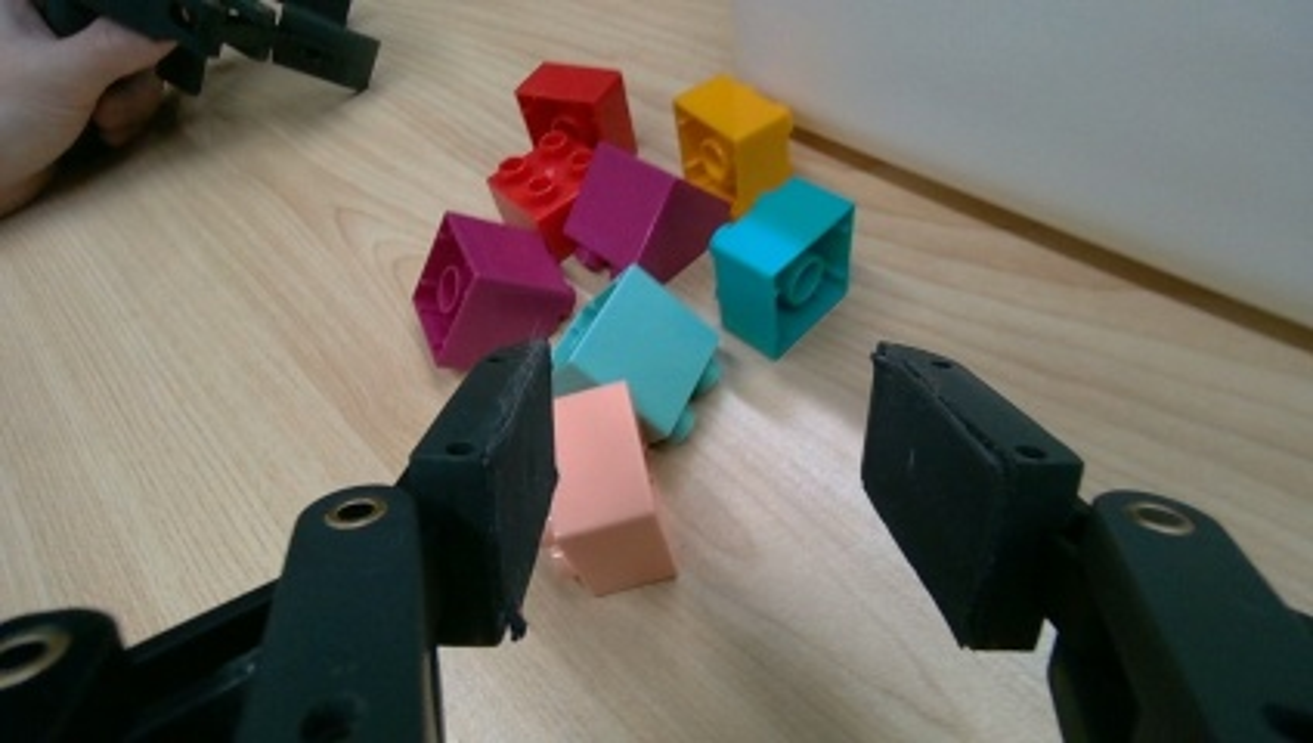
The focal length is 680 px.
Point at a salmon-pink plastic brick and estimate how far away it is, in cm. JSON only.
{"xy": [605, 537], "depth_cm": 12.4}
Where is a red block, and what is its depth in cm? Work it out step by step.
Location: (571, 100)
Edge pixels: (517, 98), (628, 112)
Apparent size = sqrt((628 - 517)^2 + (112 - 98)^2) = 112 px
True size ≈ 3.6 cm
Depth = focal length * true size / apparent size = 680 * 3.6 / 112 = 21.9 cm
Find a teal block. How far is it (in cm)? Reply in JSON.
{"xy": [781, 255], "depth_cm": 15.4}
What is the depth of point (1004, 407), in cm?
8.1
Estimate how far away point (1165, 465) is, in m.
0.142
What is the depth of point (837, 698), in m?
0.126
